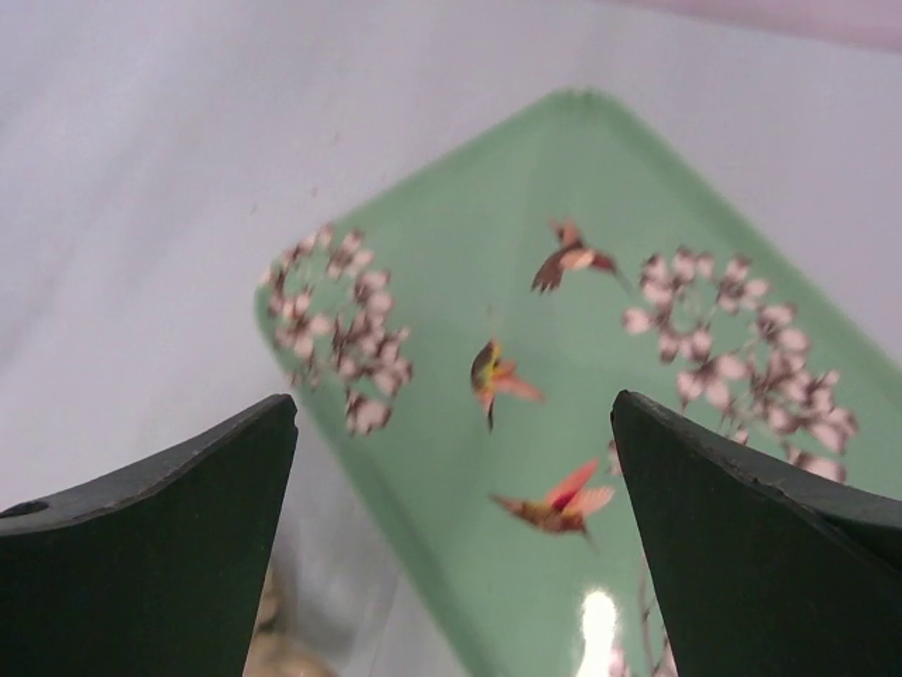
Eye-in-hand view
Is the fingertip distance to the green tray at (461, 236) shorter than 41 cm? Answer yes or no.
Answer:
Yes.
